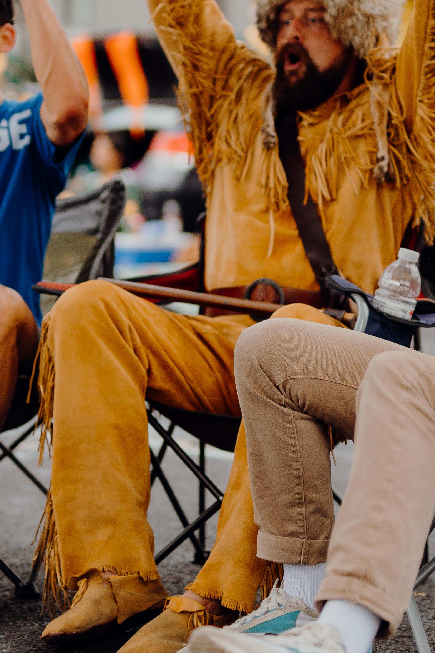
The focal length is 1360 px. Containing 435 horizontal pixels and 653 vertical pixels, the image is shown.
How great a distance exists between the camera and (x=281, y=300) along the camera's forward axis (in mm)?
3133

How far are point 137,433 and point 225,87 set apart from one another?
1.06m

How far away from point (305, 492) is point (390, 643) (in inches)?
29.0

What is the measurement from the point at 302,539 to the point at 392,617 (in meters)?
0.38

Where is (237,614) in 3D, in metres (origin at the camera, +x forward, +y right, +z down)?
(2.72, 0.04, 0.56)

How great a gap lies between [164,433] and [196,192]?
9842mm

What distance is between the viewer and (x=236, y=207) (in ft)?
10.9

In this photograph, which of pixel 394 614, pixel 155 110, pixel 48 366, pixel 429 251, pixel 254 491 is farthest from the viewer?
pixel 155 110

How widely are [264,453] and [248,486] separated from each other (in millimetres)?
261

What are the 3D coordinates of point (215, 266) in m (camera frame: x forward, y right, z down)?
(3.34, -0.01, -0.15)

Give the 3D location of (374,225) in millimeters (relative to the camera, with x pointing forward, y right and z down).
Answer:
(3224, 374, -240)

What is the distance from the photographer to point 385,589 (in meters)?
2.07

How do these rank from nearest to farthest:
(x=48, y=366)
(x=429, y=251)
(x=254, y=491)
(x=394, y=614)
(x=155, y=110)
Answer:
(x=394, y=614)
(x=254, y=491)
(x=48, y=366)
(x=429, y=251)
(x=155, y=110)

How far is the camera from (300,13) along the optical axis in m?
3.32

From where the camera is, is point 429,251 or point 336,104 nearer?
point 336,104

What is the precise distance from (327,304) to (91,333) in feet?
2.01

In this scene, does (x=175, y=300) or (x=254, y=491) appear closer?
(x=254, y=491)

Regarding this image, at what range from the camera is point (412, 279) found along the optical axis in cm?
295

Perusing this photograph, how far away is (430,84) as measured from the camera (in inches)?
124

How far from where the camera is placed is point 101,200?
151 inches

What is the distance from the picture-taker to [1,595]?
10.8 feet

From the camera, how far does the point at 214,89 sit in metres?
3.46

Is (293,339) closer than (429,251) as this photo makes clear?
Yes
